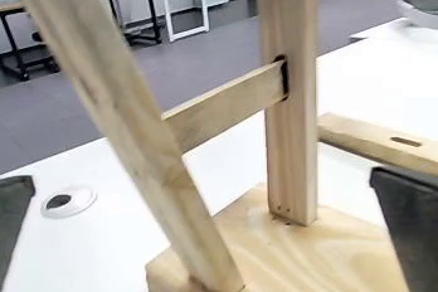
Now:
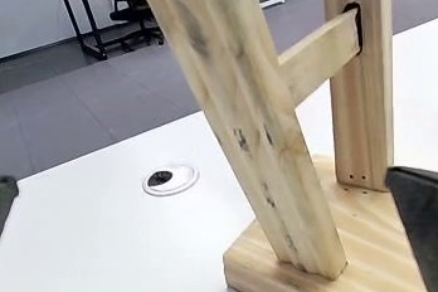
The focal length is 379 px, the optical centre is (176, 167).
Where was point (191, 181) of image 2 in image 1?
[88, 204]
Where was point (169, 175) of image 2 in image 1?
[67, 198]
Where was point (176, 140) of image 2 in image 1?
[79, 165]
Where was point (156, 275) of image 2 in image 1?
out of view
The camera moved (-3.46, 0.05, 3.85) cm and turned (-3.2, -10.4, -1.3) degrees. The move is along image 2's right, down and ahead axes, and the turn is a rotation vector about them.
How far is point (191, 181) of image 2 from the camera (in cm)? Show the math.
Match in image 1: (88, 204)
Lens distortion: small
Without the rotation = (88, 204) rotated by (3.2, 10.4, 1.3) degrees = (158, 181)
Parallax in x = 158 - 191 = -33 px
Pixels from centre = 158 - 176 = -18 px
Depth = (focal length · move right - pixels from centre · move ahead) / parallax = (379 · (-3.46) - (-18) · 3.85) / (-33) = (-1311.34 - (-69.3)) / (-33) = -1242.04 / (-33) = 37.6 cm
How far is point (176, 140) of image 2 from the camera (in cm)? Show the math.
Match in image 1: (79, 165)
Lens distortion: small
Without the rotation = (79, 165) rotated by (3.2, 10.4, 1.3) degrees = (150, 143)
Parallax in x = 150 - 176 = -26 px
Pixels from centre = 150 - 176 = -26 px
Depth = (focal length · move right - pixels from centre · move ahead) / parallax = (379 · (-3.46) - (-26) · 3.85) / (-26) = (-1311.34 - (-100.1)) / (-26) = -1211.24 / (-26) = 46.6 cm
